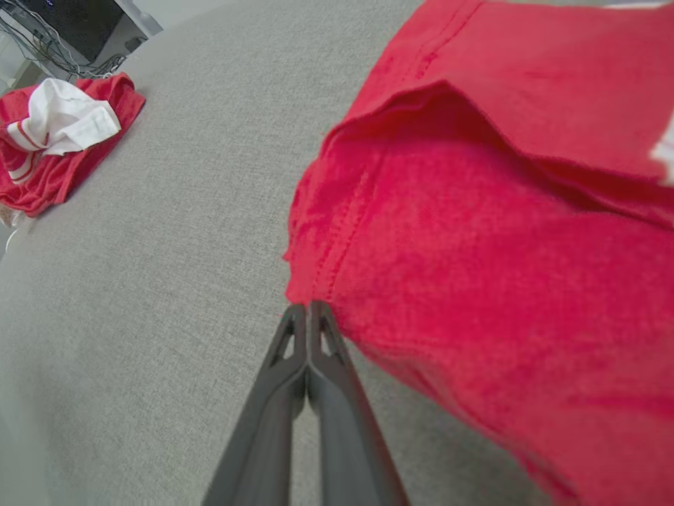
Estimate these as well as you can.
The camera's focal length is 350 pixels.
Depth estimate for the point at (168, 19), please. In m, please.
The depth is 0.873 metres.
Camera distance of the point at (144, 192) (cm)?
Roughly 25.1 centimetres.
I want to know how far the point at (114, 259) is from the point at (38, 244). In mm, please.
161 millimetres
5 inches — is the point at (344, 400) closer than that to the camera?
Yes
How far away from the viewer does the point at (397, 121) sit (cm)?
I'd say 11.0 centimetres.
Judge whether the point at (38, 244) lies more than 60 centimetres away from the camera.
No
